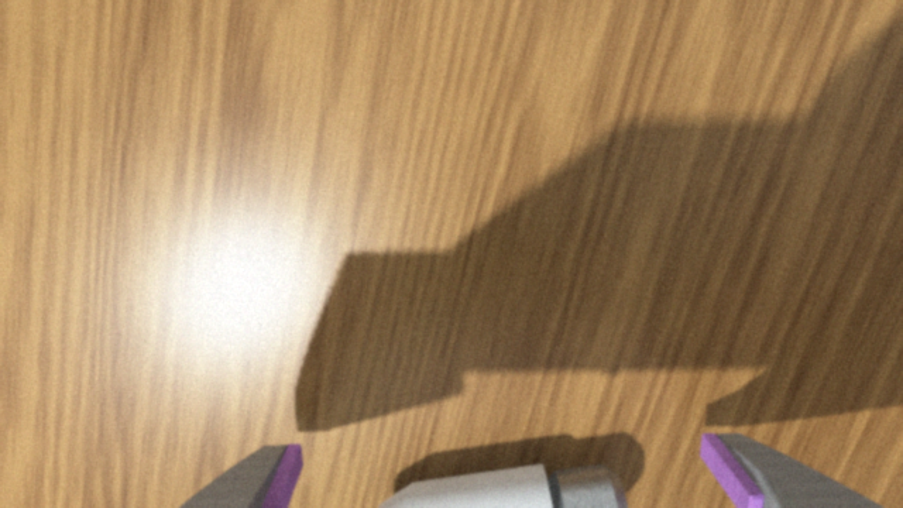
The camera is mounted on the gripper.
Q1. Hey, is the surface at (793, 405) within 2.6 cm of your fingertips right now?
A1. No.

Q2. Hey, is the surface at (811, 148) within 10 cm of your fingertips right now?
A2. Yes.

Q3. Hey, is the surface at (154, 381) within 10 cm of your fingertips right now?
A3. Yes.

